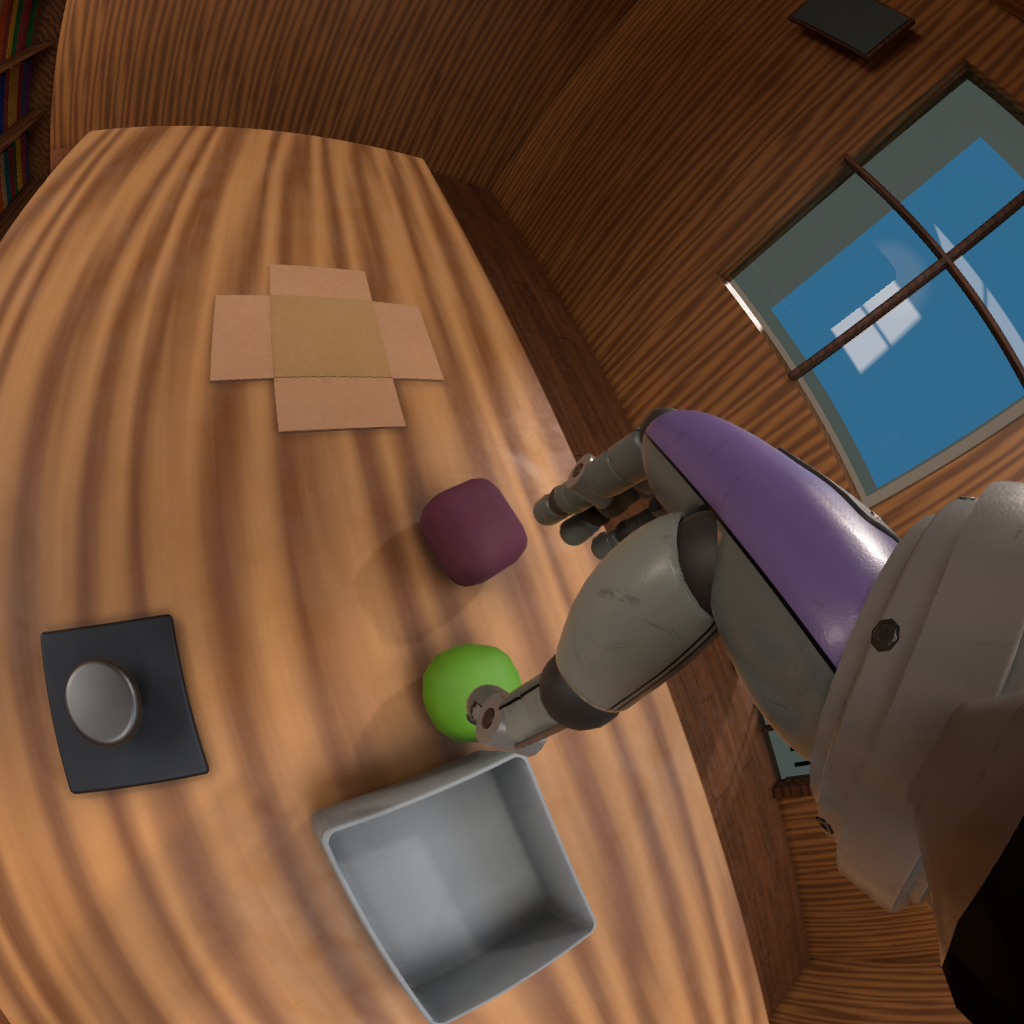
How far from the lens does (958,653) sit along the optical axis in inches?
1.00

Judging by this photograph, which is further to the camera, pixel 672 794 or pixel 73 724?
pixel 672 794

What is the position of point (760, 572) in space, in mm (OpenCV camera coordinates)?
(39, 9, 61)

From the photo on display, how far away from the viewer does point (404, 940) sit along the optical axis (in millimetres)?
167

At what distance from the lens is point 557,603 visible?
0.341m

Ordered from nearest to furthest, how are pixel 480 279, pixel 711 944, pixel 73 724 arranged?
pixel 73 724
pixel 711 944
pixel 480 279

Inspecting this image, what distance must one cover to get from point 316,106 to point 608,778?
3.385 meters

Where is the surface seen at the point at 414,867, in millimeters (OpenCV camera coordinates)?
(-57, 209, 196)

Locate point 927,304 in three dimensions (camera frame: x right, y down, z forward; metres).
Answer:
(1.960, -0.979, 1.253)

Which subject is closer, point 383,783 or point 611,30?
point 383,783

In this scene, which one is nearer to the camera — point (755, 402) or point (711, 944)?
point (711, 944)

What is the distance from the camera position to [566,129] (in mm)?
2198

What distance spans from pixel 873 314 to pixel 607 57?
8.104 ft

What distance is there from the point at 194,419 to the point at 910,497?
6.456 ft

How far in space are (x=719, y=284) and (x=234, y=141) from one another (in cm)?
197.3

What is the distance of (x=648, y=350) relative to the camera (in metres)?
2.097

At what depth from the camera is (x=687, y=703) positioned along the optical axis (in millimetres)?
1607

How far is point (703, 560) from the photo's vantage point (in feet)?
0.247

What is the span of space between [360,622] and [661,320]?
2.201m

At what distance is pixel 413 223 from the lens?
484mm

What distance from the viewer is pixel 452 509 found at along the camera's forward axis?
0.893ft

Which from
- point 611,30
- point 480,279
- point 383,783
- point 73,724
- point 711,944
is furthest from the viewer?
point 611,30

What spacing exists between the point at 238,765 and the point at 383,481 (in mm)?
212
